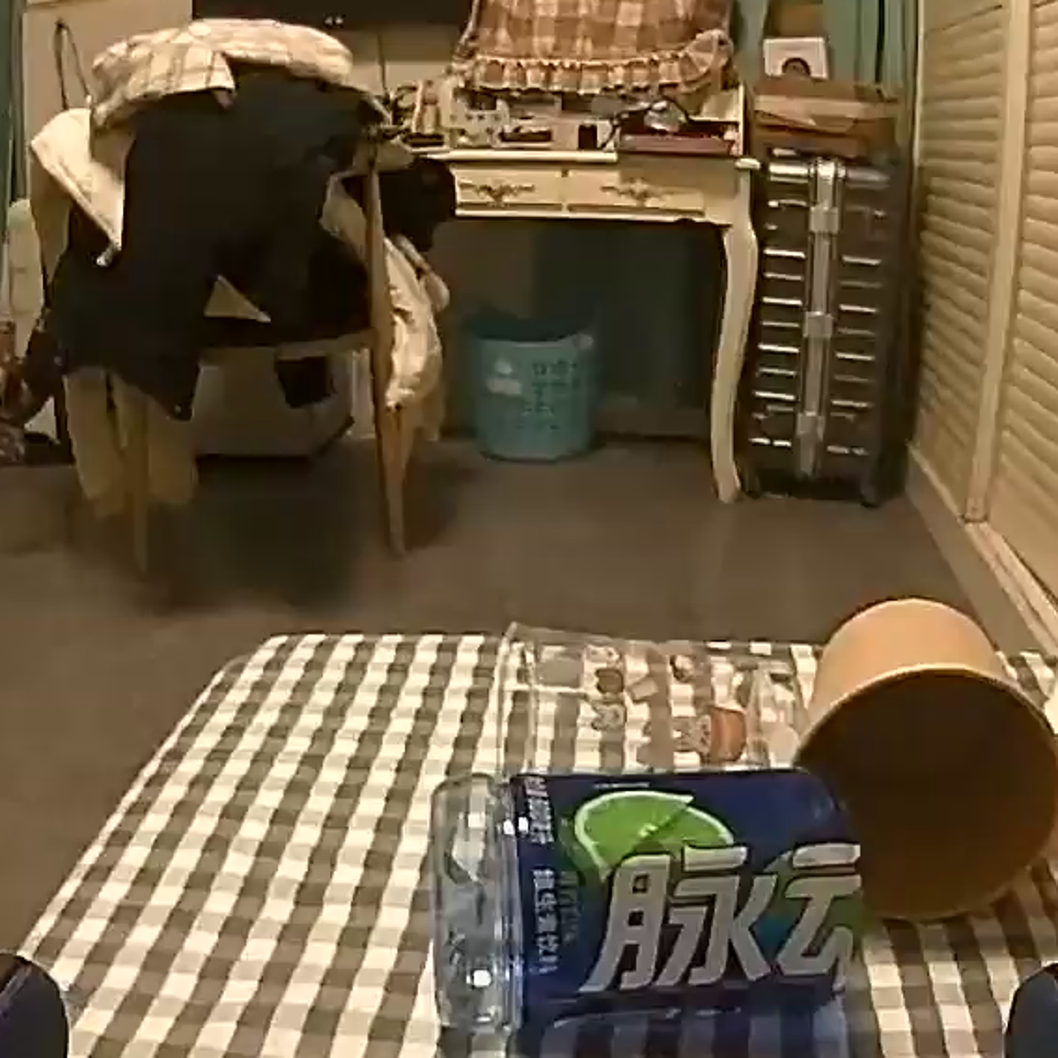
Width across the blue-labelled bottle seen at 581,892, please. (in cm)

Maybe 6.3 centimetres.

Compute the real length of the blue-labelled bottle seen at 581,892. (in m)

I make the blue-labelled bottle seen at 581,892 about 0.109 metres.

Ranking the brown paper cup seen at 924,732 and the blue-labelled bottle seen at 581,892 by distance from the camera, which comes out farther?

The brown paper cup is deeper.

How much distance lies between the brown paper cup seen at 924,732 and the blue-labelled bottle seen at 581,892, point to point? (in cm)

~16.0 centimetres

